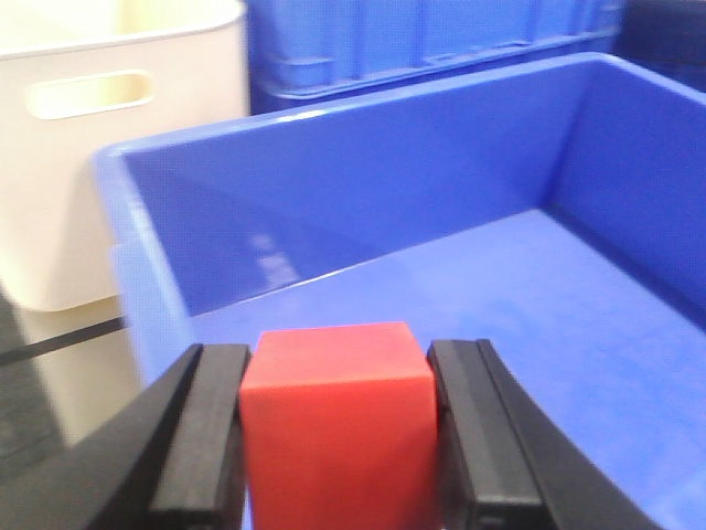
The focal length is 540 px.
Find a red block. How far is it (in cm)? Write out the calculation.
Location: (339, 407)
Edges: (244, 430), (436, 426)
Apparent span = √((436 − 244)² + (430 − 426)²) = 192 px
True span ≈ 3.2 cm
Distance from the camera = focal length × true span / apparent span = 540 × 3.2 / 192 = 9.0 cm
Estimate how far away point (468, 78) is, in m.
0.48
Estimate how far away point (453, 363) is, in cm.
10.1
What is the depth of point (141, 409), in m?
0.09
